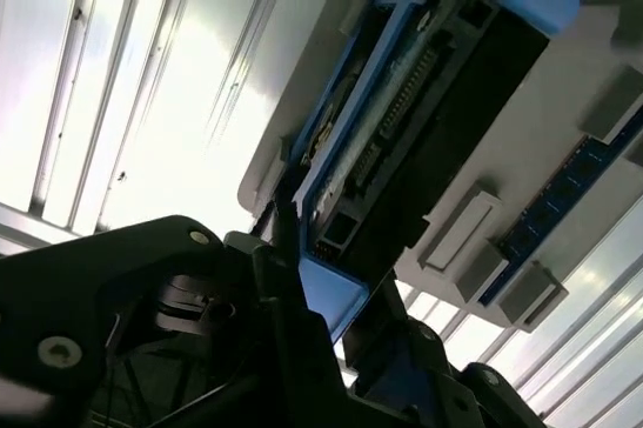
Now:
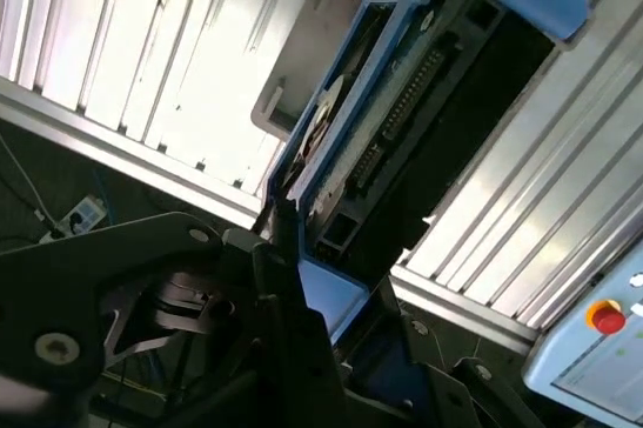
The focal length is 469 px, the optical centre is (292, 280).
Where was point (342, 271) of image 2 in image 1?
moved
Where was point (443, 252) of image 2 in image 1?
[519, 370]
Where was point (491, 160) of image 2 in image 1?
[605, 249]
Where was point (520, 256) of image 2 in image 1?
[629, 375]
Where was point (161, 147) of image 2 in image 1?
hidden
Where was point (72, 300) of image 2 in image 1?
on the gripper
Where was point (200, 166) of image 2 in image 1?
hidden
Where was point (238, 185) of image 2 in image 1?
hidden
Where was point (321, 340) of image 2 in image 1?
on the gripper
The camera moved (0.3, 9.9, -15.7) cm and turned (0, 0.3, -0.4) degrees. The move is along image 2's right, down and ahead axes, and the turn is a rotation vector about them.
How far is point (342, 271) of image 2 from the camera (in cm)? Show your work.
Same point in image 1: it moved, so can't triangulate
Estimated depth ≈ 12.0 cm
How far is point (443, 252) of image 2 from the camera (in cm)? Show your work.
Same point in image 1: (519, 370)
Lens distortion: small
Corrected for the turn = (519, 370) rotated by (0, -0.3, 0.4) degrees = (515, 371)
Disparity in y = 371 − 252 = 119 px
Pixels from centre = 371 − 280 = 91 px
Depth = (focal length × move down − pixels from centre × move ahead) ÷ disparity = (469 × 9.9 − 91 × (-15.7)) ÷ 119 = (4643.1 − (-1428.7)) ÷ 119 = 6071.8 ÷ 119 = 51.0 cm
